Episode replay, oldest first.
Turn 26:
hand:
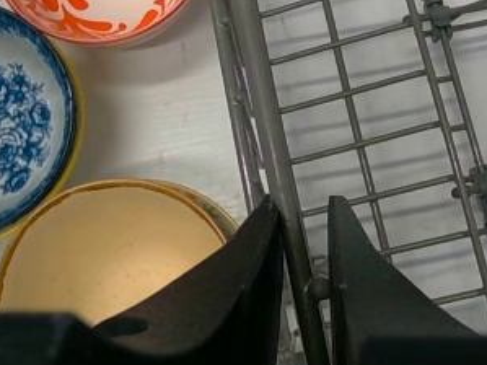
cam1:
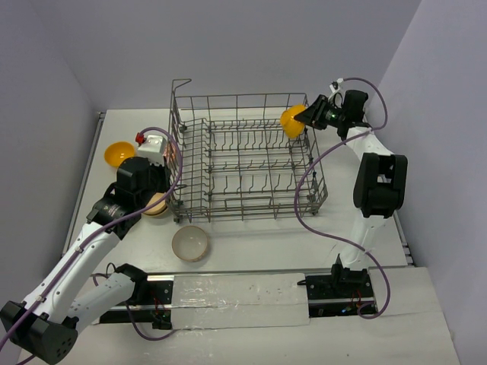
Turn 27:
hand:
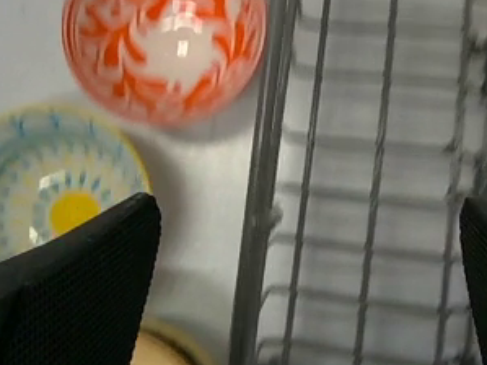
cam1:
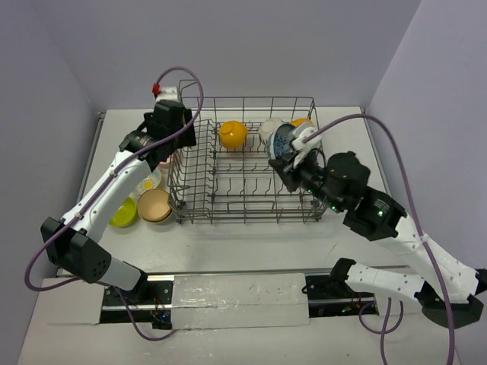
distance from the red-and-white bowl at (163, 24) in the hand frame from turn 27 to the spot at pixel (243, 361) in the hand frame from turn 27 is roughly 252 millimetres
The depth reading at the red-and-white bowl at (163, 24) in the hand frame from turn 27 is 404 millimetres.
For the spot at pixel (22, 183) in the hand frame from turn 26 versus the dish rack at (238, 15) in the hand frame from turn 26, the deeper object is the spot at pixel (22, 183) in the hand frame from turn 26.
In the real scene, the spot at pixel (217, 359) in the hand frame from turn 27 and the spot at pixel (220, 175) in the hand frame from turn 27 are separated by 111 millimetres, point to point.
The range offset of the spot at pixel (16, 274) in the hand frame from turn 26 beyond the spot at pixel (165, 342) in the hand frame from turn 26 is 249 millimetres.
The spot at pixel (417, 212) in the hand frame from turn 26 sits 360 millimetres from the camera.
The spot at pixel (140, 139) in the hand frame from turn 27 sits 415 millimetres from the camera.
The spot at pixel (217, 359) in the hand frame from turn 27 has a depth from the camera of 399 millimetres.
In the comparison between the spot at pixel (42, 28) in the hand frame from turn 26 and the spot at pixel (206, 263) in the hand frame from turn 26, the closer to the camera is the spot at pixel (206, 263) in the hand frame from turn 26.
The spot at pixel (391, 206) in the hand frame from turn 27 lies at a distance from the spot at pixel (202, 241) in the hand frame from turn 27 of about 119 millimetres.
